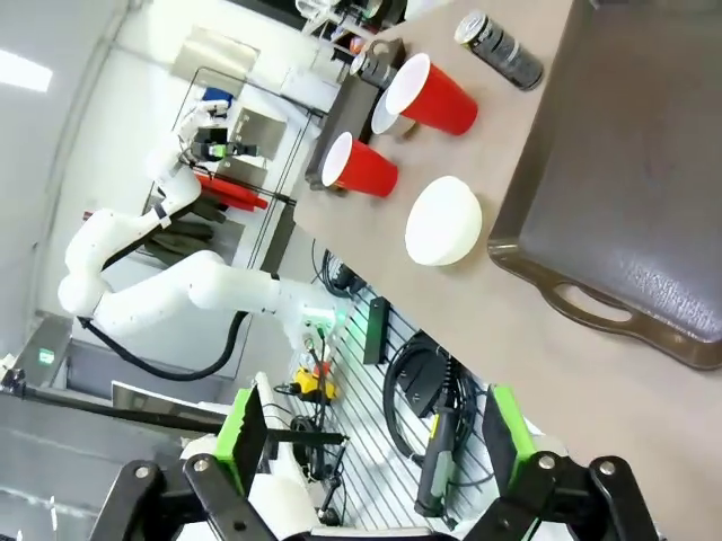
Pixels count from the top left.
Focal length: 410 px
Q: i need the depth for the spot at pixel (348, 357)
A: ~97.0 cm.
Q: i need the depth for the spot at pixel (612, 299)
A: ~31.0 cm.
Q: i need the depth for the spot at pixel (415, 248)
A: ~50.6 cm.
Q: i need the depth for the spot at pixel (29, 180)
A: ~283.3 cm.
Q: i need the depth for the spot at pixel (445, 76)
A: ~50.9 cm.
Q: i need the depth for the spot at pixel (65, 79)
A: ~282.8 cm.
